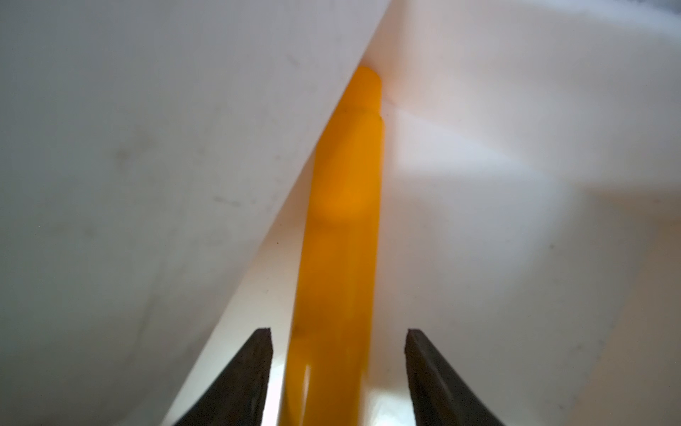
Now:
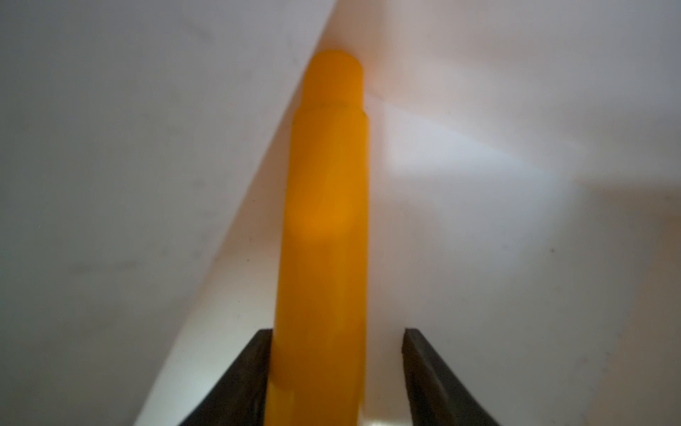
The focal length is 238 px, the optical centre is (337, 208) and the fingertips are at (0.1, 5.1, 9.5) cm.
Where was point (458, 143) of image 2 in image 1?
[466, 148]
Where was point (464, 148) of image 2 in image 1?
[472, 152]
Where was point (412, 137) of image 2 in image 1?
[424, 137]
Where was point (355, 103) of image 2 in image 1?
[373, 108]
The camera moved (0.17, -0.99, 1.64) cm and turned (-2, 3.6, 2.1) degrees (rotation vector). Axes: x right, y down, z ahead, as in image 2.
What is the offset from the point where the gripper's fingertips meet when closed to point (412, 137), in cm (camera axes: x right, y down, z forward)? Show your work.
Same point in image 1: (424, 137)
Lens distortion: small
Corrected for the turn = (424, 137) rotated by (2, -3.6, -2.1) degrees = (406, 127)
Parallax in y = 127 − 137 = -10 px
Pixels from centre = 127 − 208 = -81 px
Depth = (focal length × move down − pixels from centre × move ahead) ÷ parallax = (238 × (-0.99) − (-81) × 1.64) ÷ (-10) = (-235.62 − (-132.84)) ÷ (-10) = -102.78 ÷ (-10) = 10.3 cm
Right of the camera ≈ 3.2 cm
Down from the camera ≈ -2.9 cm
From the fingertips = (right, down, depth) − fingertips = (3.2, -2.9, 10.3) − (0.1, 5.1, 9.5) = (3.1, -8.0, 0.8) cm
Is that point where the fingertips would close? no
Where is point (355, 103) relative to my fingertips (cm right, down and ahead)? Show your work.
Same point in image 1: (373, 108)
Lens distortion: small
Corrected for the turn = (373, 108) rotated by (2, -3.6, -2.1) degrees = (354, 98)
Parallax in y = 98 − 103 = -5 px, too small to triangulate
Depth ≈ 8.7 cm
Right of the camera ≈ 0.6 cm
Down from the camera ≈ -3.6 cm
From the fingertips = (right, down, depth) − fingertips = (0.6, -3.6, 8.7) − (0.1, 5.1, 9.5) = (0.5, -8.7, -0.8) cm
Is that point where the fingertips would close? no
